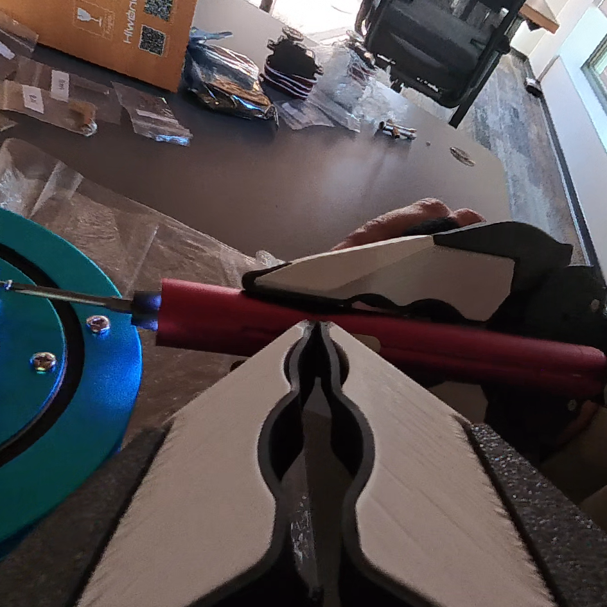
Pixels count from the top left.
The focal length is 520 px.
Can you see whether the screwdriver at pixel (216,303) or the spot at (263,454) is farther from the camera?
screwdriver at pixel (216,303)
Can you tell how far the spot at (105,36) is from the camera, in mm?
398
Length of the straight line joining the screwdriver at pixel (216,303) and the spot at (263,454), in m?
0.070
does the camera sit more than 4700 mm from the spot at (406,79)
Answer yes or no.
No
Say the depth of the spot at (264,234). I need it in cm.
35.6
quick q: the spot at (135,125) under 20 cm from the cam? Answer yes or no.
No
